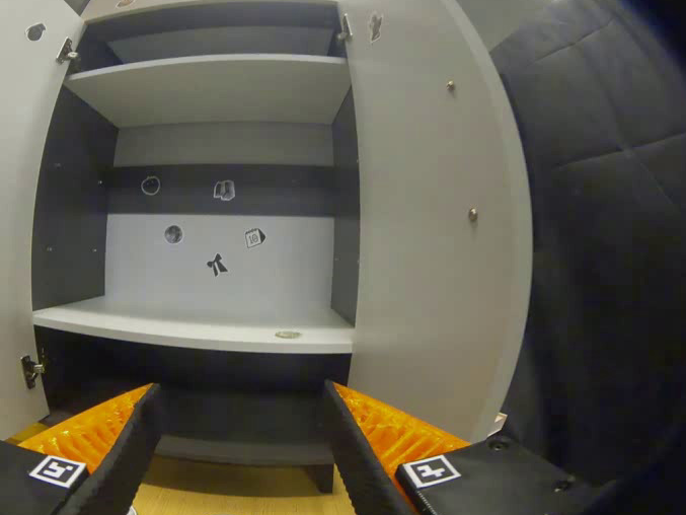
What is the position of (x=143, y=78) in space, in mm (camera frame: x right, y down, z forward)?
(-292, -333, 369)

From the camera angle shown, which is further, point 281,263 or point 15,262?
point 281,263

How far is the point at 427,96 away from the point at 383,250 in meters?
0.17

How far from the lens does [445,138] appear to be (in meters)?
0.21

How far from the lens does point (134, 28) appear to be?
1.181 feet

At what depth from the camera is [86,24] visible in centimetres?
28.8

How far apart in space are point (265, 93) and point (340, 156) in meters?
0.19

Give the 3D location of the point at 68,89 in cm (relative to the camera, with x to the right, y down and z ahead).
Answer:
(-42.3, -32.8, 31.9)

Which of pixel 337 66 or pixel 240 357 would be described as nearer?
pixel 337 66

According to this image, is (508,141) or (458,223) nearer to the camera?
(508,141)

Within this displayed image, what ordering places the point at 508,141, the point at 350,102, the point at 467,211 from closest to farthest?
the point at 508,141 → the point at 467,211 → the point at 350,102

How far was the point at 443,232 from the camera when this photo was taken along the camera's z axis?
22.0 centimetres

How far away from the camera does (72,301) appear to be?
42.3 centimetres

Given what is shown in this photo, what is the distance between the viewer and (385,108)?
309 mm

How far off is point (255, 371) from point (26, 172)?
1.923 ft

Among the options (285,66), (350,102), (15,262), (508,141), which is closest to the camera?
(508,141)

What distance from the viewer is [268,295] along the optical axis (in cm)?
64.7

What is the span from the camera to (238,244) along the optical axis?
629 mm

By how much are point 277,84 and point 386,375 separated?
1.659ft

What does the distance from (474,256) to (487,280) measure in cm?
2.0

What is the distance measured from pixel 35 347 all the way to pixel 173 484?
13.14 inches

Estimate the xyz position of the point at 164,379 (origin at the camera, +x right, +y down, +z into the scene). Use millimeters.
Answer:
(-337, 286, 531)

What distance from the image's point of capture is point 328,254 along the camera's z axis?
67.5 centimetres
